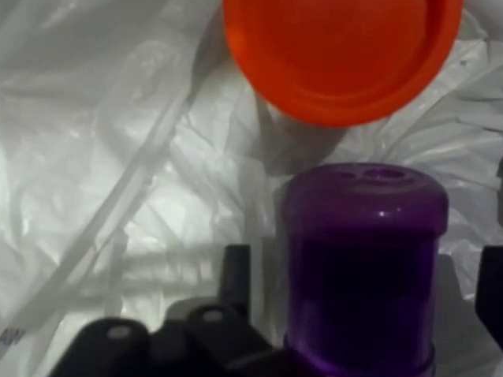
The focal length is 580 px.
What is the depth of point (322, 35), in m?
0.121
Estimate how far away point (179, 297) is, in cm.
18.6
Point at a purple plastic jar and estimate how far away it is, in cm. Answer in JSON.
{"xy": [365, 287], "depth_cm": 14.3}
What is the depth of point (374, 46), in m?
0.122
